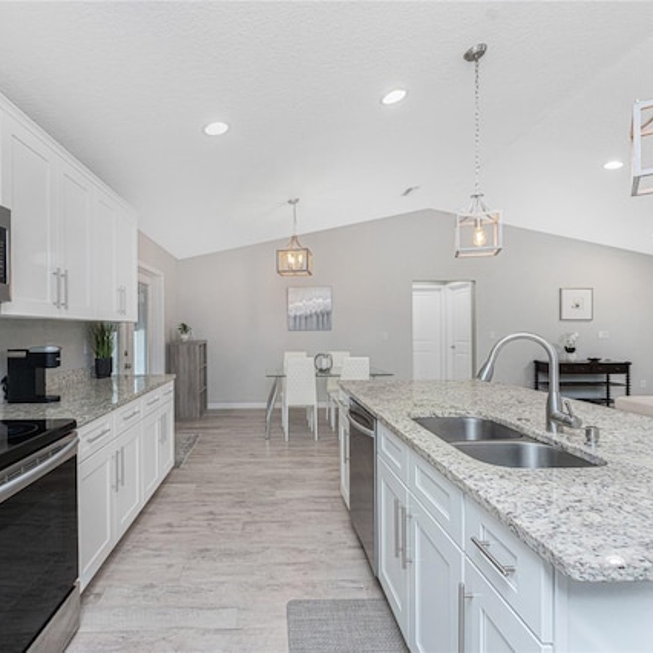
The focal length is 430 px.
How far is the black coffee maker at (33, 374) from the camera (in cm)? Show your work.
Endpoints: (6, 362), (61, 362)
Actual span ≈ 28.3 cm
Apparent span = 61 − 6 = 55 px
Depth = focal length × actual span / apparent span = 430 × 28.3 / 55 = 221.3 cm
